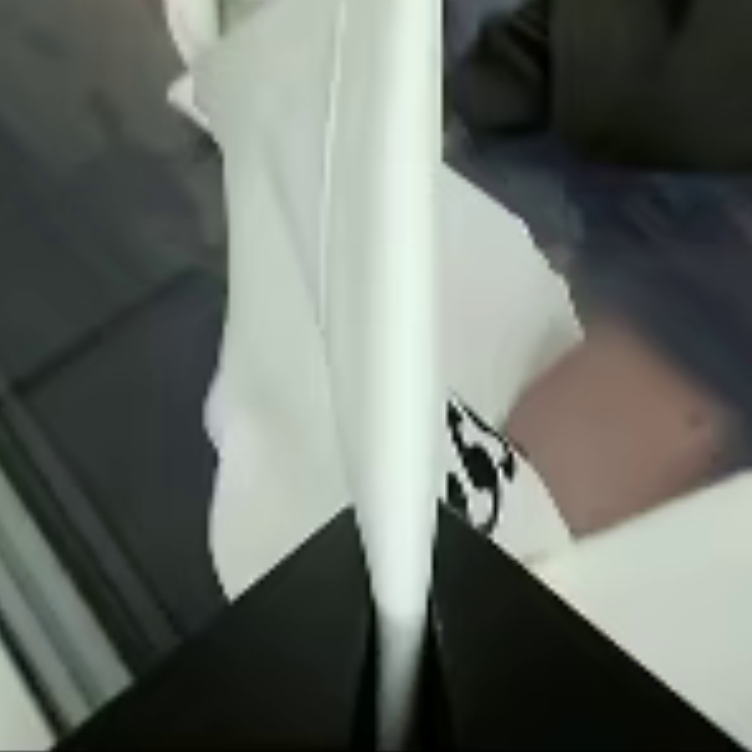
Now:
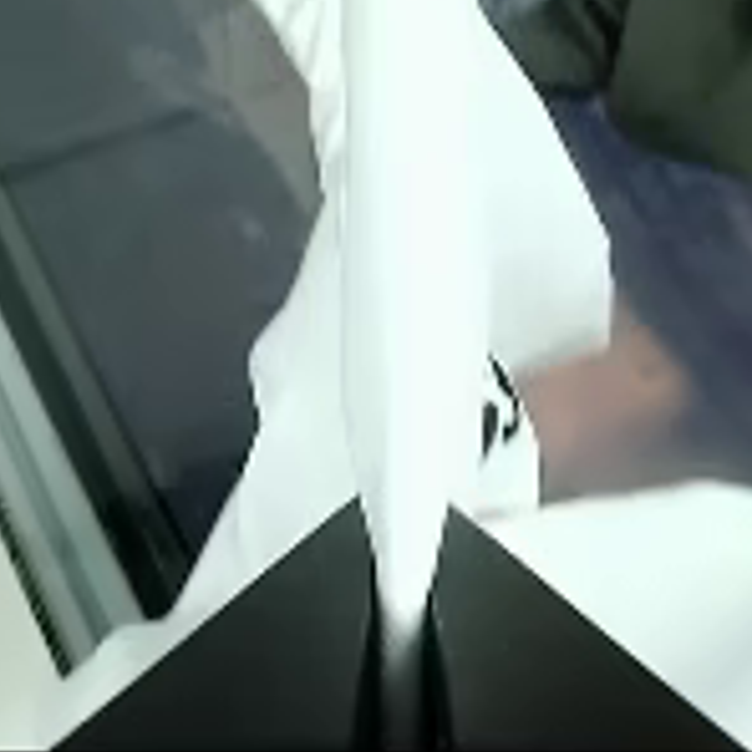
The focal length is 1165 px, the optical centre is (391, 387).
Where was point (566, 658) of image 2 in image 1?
on the gripper
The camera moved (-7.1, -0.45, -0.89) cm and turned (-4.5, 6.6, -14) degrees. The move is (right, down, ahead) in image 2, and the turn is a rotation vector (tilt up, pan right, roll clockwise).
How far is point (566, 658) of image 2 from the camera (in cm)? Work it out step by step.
Match in image 1: it moves with the camera, so can't triangulate
Estimated depth: about 12.6 cm
